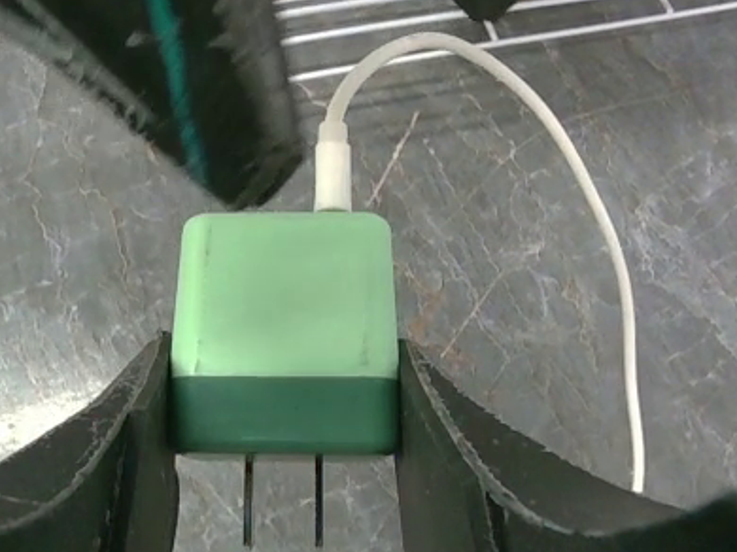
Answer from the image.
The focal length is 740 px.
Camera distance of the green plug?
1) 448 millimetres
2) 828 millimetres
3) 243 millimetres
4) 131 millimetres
4

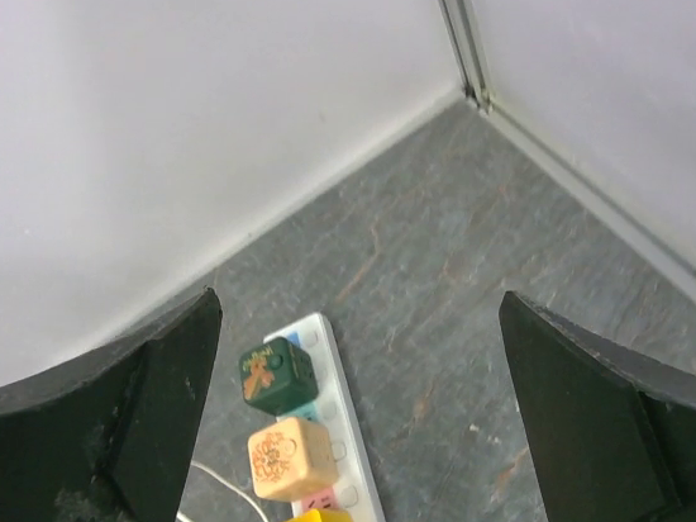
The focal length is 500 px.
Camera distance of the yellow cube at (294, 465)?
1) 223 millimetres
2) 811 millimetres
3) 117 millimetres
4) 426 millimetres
4

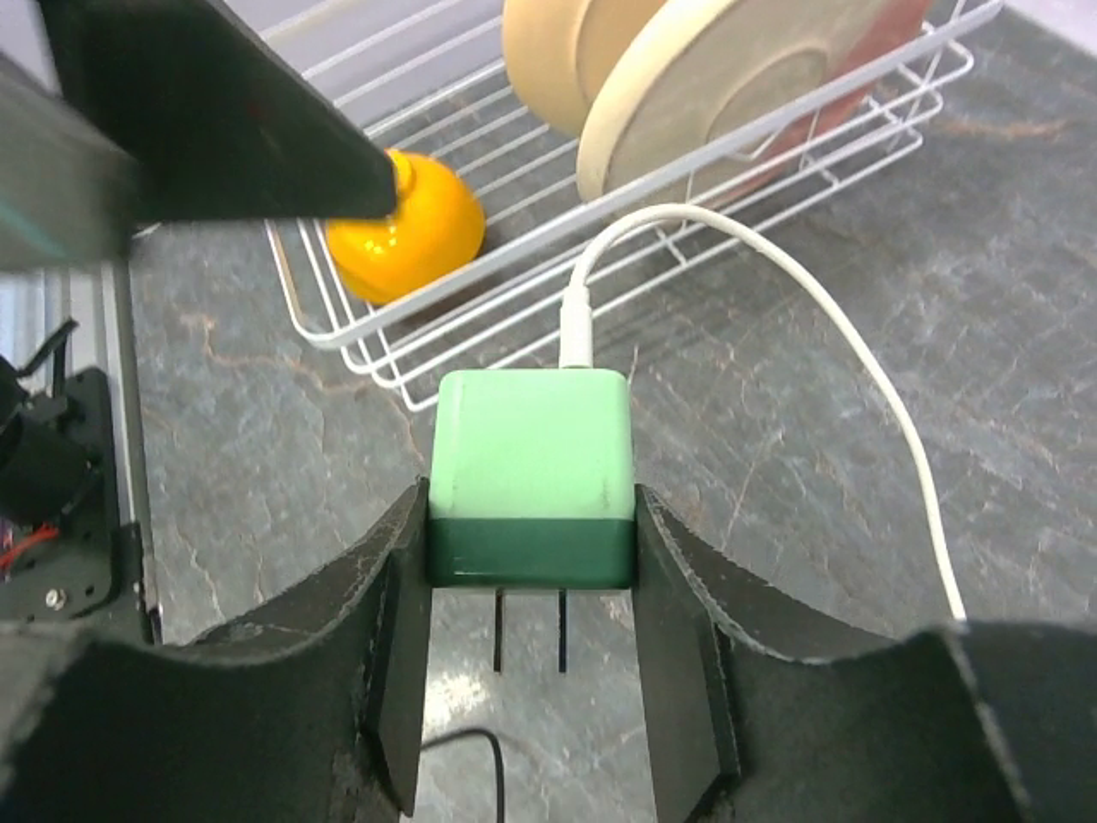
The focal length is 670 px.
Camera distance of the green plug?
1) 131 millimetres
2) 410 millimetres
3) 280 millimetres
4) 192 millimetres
1

